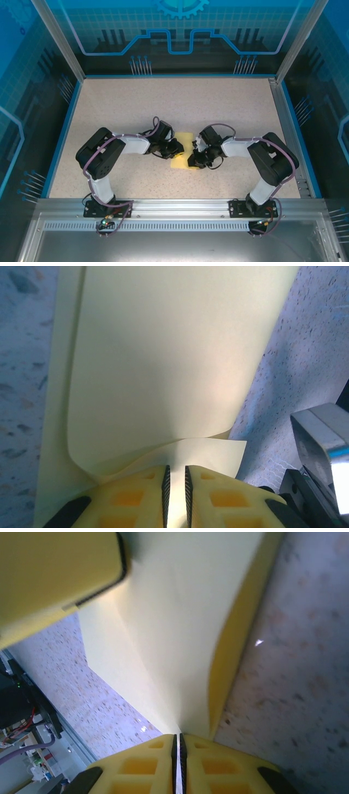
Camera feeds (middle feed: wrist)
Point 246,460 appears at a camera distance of 18 cm.
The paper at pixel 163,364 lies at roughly 7 cm from the camera.
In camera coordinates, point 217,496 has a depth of 7 cm.
